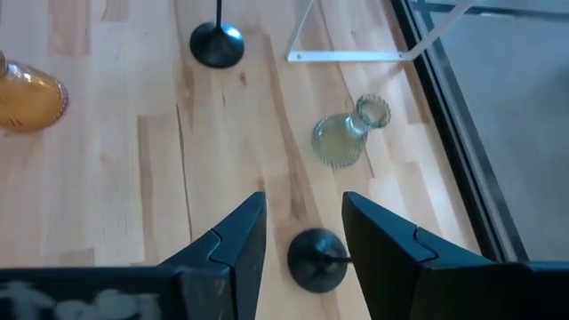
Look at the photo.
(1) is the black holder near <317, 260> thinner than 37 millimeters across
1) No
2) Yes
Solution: 1
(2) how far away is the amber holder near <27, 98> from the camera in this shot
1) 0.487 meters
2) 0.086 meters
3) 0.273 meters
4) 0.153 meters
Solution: 3
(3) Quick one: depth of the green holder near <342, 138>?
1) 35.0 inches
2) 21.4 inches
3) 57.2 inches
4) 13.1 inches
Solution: 4
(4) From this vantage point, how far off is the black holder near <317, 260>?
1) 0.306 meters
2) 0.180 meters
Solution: 1
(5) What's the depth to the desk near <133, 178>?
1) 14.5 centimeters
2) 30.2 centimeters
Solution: 2
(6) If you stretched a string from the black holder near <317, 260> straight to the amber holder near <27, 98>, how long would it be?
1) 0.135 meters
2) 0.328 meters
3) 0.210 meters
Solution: 2
